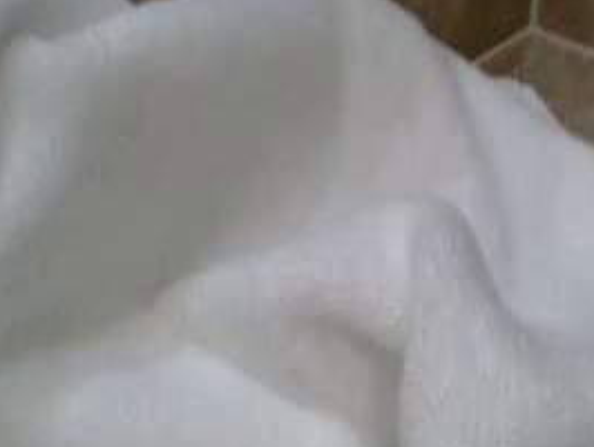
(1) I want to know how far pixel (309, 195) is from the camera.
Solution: 24.4 cm
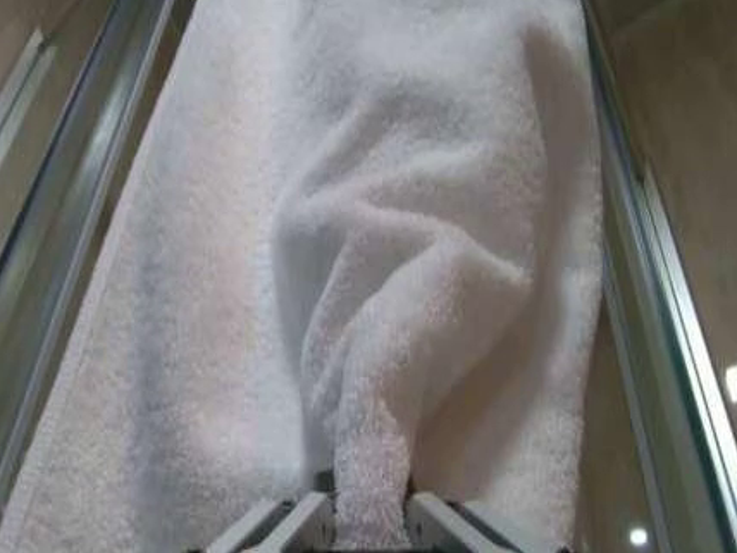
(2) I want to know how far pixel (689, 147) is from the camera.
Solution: 117.3 cm
